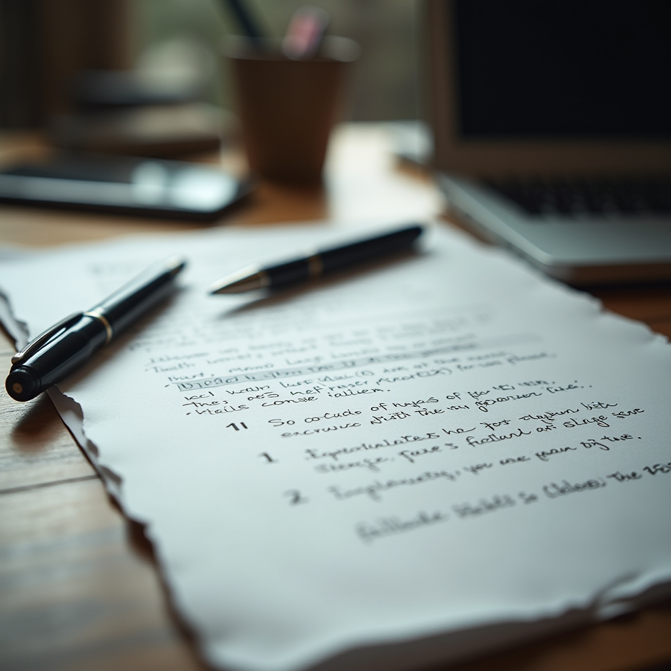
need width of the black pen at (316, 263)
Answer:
~1.3 centimetres.
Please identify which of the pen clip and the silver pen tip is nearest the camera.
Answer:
The pen clip.
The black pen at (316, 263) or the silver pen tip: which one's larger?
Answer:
The black pen.
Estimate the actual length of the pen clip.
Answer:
~3.9 centimetres.
